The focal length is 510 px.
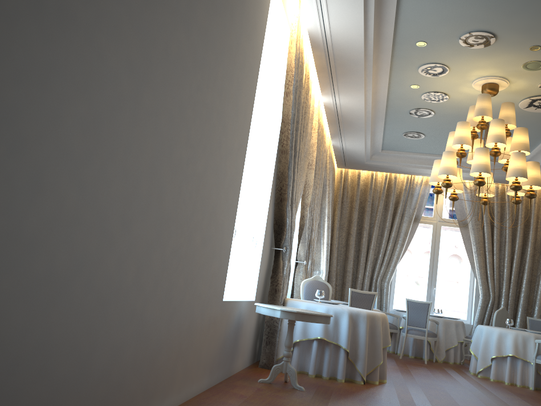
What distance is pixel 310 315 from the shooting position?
4.98 meters

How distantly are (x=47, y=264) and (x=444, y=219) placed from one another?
11459mm

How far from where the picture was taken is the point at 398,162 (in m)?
11.5

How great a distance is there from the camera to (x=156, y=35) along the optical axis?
274 cm

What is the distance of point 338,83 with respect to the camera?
24.8 ft

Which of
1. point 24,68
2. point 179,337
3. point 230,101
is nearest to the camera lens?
point 24,68

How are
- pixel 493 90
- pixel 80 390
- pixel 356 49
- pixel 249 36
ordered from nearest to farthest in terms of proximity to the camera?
pixel 80 390
pixel 249 36
pixel 356 49
pixel 493 90

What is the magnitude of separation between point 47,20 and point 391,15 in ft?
16.0

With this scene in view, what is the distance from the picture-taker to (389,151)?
11.4 m

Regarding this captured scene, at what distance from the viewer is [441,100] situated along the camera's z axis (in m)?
8.20

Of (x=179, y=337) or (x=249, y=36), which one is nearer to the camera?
(x=179, y=337)

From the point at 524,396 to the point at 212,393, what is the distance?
4.84 meters

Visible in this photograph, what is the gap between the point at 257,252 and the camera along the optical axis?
602 centimetres

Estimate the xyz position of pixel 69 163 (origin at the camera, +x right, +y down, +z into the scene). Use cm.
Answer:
(-84, -17, 210)

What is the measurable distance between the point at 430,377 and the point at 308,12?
17.5 feet

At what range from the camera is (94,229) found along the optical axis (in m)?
2.34

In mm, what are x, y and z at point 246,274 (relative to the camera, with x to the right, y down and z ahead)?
(-284, 847, 5996)

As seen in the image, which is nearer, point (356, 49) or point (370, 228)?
point (356, 49)

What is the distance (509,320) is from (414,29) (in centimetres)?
554

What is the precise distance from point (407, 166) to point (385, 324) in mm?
5936

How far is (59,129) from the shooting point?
78.9 inches

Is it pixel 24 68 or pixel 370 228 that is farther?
pixel 370 228

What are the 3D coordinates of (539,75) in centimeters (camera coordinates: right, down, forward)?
(369, -175, 697)
